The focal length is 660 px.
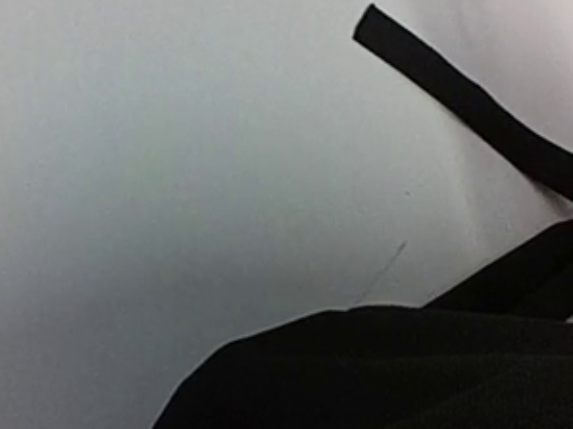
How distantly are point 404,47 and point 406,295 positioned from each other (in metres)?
0.118

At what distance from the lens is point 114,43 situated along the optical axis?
0.779 feet

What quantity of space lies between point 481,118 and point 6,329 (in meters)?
0.235

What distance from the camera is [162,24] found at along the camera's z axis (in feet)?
0.814

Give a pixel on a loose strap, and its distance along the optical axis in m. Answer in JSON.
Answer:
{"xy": [479, 122], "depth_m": 0.310}

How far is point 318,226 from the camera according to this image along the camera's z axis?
0.257 meters

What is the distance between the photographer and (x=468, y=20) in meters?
0.327

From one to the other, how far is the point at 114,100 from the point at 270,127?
6.2 cm

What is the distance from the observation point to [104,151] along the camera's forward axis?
0.226 meters

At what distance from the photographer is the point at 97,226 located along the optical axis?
0.218m

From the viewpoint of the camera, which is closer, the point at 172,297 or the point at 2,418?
the point at 2,418

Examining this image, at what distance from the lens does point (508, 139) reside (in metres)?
0.316

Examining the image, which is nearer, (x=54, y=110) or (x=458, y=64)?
(x=54, y=110)

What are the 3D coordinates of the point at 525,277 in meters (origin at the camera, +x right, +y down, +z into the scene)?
(0.113, 0.029, 0.294)

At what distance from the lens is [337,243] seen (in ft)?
0.848

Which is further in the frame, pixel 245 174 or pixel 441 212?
pixel 441 212

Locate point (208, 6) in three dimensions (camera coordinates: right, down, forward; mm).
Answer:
(-31, -86, 260)

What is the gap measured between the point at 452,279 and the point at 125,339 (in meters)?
0.144
